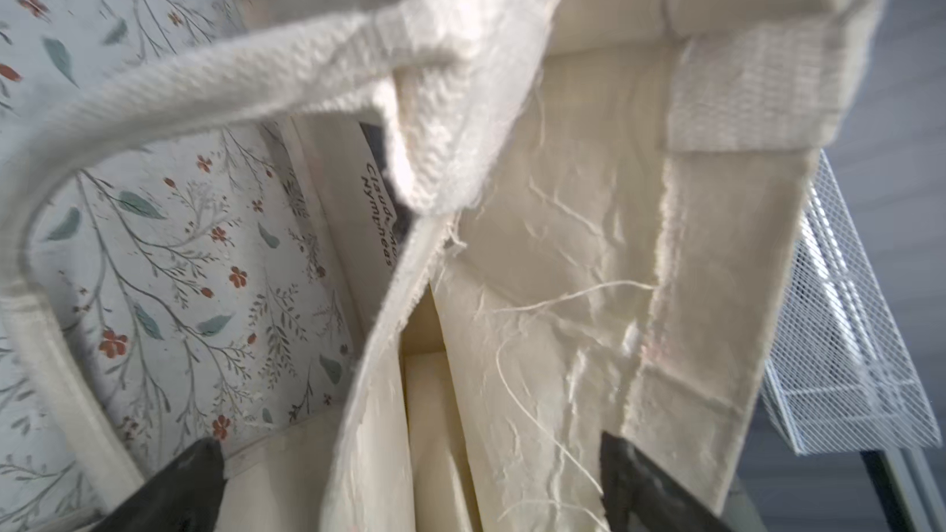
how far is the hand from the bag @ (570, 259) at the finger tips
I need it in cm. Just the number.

9.1

